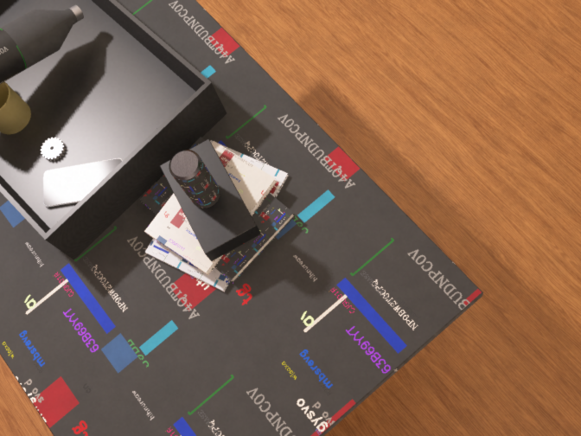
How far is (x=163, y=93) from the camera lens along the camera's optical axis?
1546mm

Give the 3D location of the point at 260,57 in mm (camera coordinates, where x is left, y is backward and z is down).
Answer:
(97, -2530, -520)

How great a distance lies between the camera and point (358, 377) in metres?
1.300

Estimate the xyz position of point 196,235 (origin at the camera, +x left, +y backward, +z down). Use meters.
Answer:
(0.160, -1.337, 0.030)

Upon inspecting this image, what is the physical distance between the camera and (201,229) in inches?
52.71

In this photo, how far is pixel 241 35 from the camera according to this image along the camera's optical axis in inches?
101.18

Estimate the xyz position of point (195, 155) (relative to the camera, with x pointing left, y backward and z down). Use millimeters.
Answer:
(150, -1238, -99)

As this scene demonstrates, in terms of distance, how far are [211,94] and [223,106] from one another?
0.063 meters

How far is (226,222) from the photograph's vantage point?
133.6 cm

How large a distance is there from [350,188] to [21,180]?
64.5cm

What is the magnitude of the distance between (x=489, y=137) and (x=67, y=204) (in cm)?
132.5

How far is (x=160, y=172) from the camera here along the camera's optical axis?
147.6cm

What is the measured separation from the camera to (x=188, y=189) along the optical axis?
1.269 meters

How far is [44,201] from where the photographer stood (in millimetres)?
1496

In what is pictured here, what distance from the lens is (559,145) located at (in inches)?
89.30
